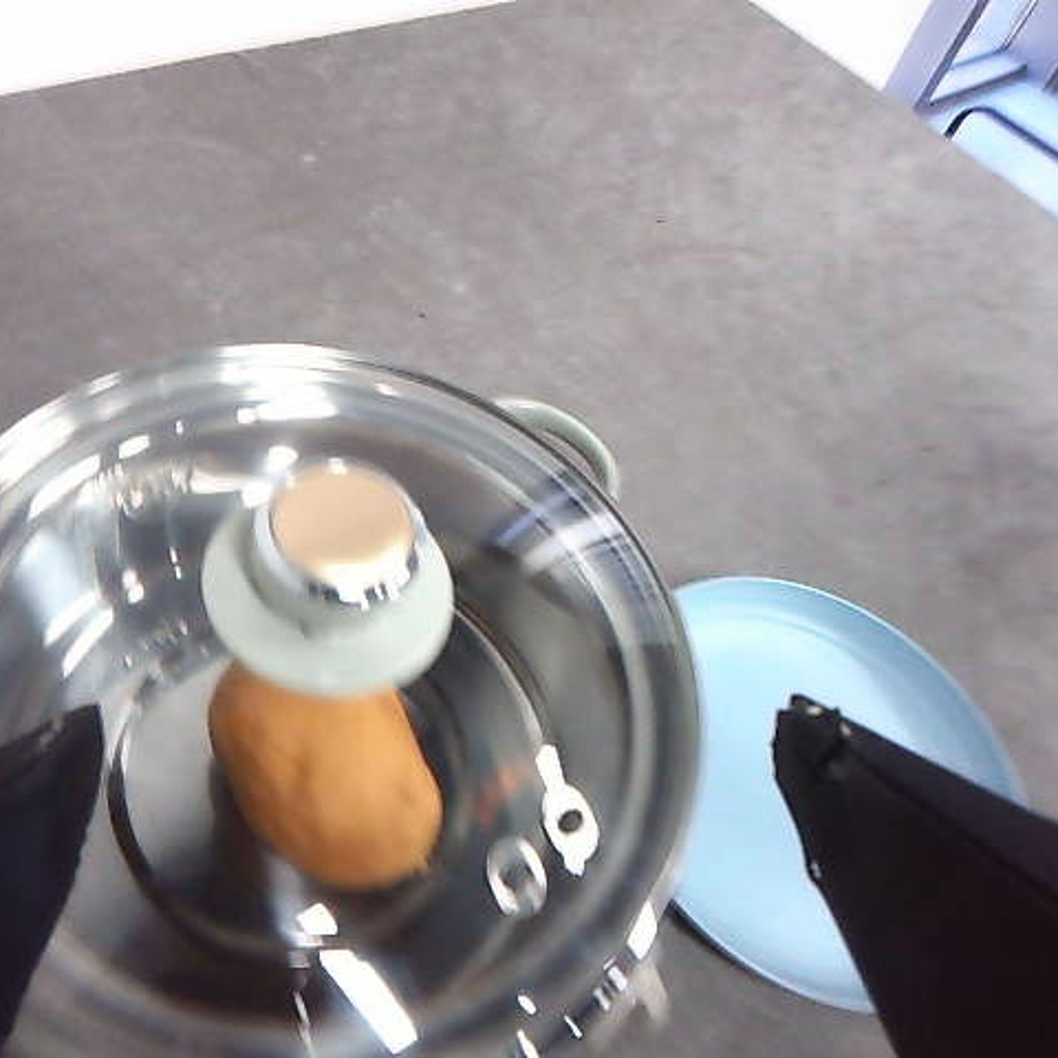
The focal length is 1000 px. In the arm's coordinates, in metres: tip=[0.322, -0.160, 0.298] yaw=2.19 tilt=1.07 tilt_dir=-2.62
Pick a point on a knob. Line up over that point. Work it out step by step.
Knob: at (329, 576)
Where the gripper would land: (337, 1037)
Offset right in the image: about -0.014 m
Offset up in the image: about 0.094 m
Image right, in the arm's axes = (cos(yaw), sin(yaw)) = (cos(2.19), sin(2.19)) = (-0.580, 0.814)
Image up, in the arm's axes = (-sin(yaw), cos(yaw)) = (-0.814, -0.580)
Move = offset right * image right + offset up * image up = -0.014 * (-0.580, 0.814) + 0.094 * (-0.814, -0.580) = (-0.068, -0.066) m
New position = tip + move = (0.322, -0.160) + (-0.068, -0.066) = (0.254, -0.226) m
Length of the move = sqrt((-0.068)^2 + (-0.066)^2) = 0.095 m
Already lined up (within 0.02 m)? 0.095 >= 0.02, so no
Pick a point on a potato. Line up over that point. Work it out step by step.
Potato: at (325, 779)
Where the gripper would land: (337, 1037)
Offset right in the image: about -0.007 m
Offset up in the image: about 0.080 m
Image right, in the arm's axes = (cos(yaw), sin(yaw)) = (cos(2.19), sin(2.19)) = (-0.580, 0.814)
Image up, in the arm's axes = (-sin(yaw), cos(yaw)) = (-0.814, -0.580)
Move = offset right * image right + offset up * image up = -0.007 * (-0.580, 0.814) + 0.080 * (-0.814, -0.580) = (-0.061, -0.052) m
New position = tip + move = (0.322, -0.160) + (-0.061, -0.052) = (0.261, -0.212) m
Length of the move = sqrt((-0.061)^2 + (-0.052)^2) = 0.080 m
Already lined up (within 0.02 m)? 0.080 >= 0.02, so no
